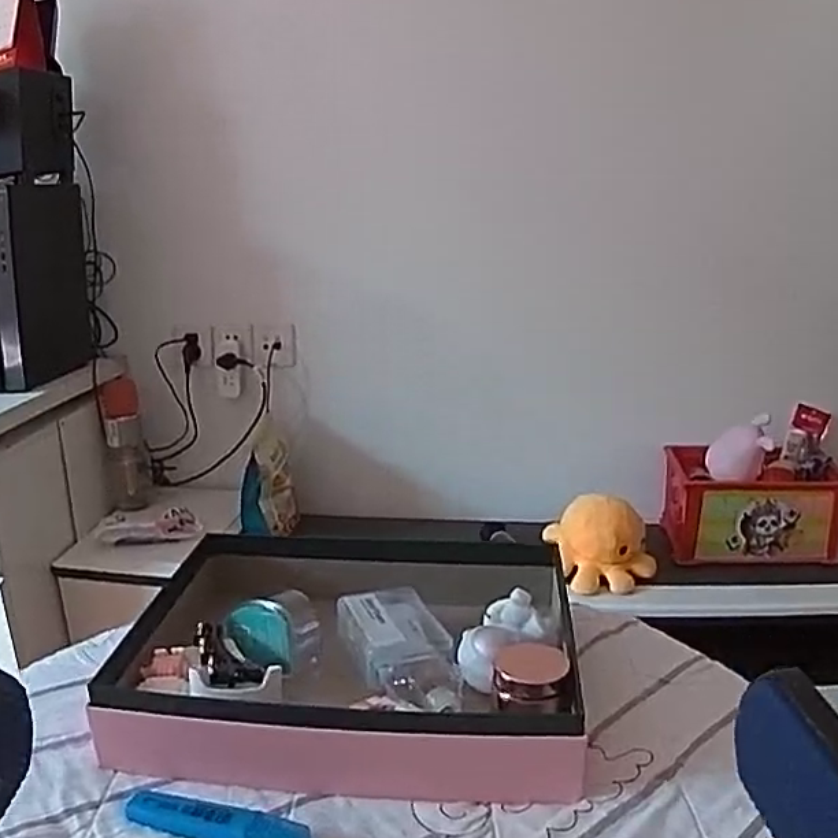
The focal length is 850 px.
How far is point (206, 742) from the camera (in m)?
0.449
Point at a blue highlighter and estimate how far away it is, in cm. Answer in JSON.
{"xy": [214, 824], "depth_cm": 40.1}
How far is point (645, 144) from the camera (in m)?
1.474
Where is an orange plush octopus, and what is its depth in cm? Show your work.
Position in the image: (597, 541)
Opposite edges: (577, 496), (625, 594)
Apparent size = sqrt((625 - 577)^2 + (594 - 496)^2) = 109 px
Physical size ≈ 18.5 cm
Depth = focal length * physical size / apparent size = 850 * 18.5 / 109 = 144.3 cm
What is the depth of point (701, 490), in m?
1.400
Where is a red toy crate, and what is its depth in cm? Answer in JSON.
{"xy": [755, 519], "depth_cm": 139.5}
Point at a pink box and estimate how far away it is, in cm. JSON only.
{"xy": [340, 755], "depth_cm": 43.9}
